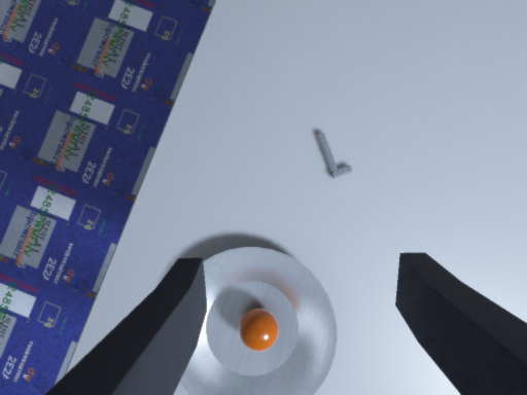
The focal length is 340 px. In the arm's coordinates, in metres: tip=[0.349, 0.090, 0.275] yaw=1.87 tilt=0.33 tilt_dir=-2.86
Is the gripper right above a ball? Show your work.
Ball: pixel (258, 329)
Going straight down, the gripper lands at: (279, 235)
Gap right in the image ≈ -0.023 m
Gap up in the image ≈ -0.085 m
Image right, in the arm's axes = (cos(yaw), sin(yaw)) = (cos(1.87), sin(1.87)) = (-0.295, 0.956)
Image up, in the arm's axes = (-sin(yaw), cos(yaw)) = (-0.956, -0.295)
Move = gap right × image right + gap up × image up = -0.023 × (-0.295, 0.956) + (-0.085) × (-0.956, -0.295) = (0.088, 0.003) m
Target = tip + move = (0.349, 0.090) + (0.088, 0.003) = (0.437, 0.093) m
Distance to move = √(0.088² + 0.003²) = 0.088 m
Lined up (within 0.02 m)? 0.088 ≥ 0.02, so no
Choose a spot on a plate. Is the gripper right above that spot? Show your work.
Plate: pixel (295, 316)
Going straight down, the gripper lands at: (279, 235)
Gap right in the image ≈ 0.015 m
Gap up in the image ≈ -0.085 m
Image right, in the arm's axes = (cos(yaw), sin(yaw)) = (cos(1.87), sin(1.87)) = (-0.295, 0.956)
Image up, in the arm's axes = (-sin(yaw), cos(yaw)) = (-0.956, -0.295)
Move = gap right × image right + gap up × image up = 0.015 × (-0.295, 0.956) + (-0.085) × (-0.956, -0.295) = (0.077, 0.039) m
Target = tip + move = (0.349, 0.090) + (0.077, 0.039) = (0.426, 0.129) m
Distance to move = √(0.077² + 0.039²) = 0.086 m
Lined up (within 0.02 m)? 0.086 ≥ 0.02, so no
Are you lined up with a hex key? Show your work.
Hex key: pixel (331, 159)
Going straight down, the gripper lands at: (279, 235)
Gap right in the image ≈ 0.058 m
Gap up in the image ≈ 0.079 m
Image right, in the arm's axes = (cos(yaw), sin(yaw)) = (cos(1.87), sin(1.87)) = (-0.295, 0.956)
Image up, in the arm's axes = (-sin(yaw), cos(yaw)) = (-0.956, -0.295)
Move = gap right × image right + gap up × image up = 0.058 × (-0.295, 0.956) + 0.079 × (-0.956, -0.295) = (-0.093, 0.032) m
Target = tip + move = (0.349, 0.090) + (-0.093, 0.032) = (0.256, 0.122) m
Distance to move = √((-0.093)² + 0.032²) = 0.098 m
Lined up (within 0.02 m)? 0.098 ≥ 0.02, so no
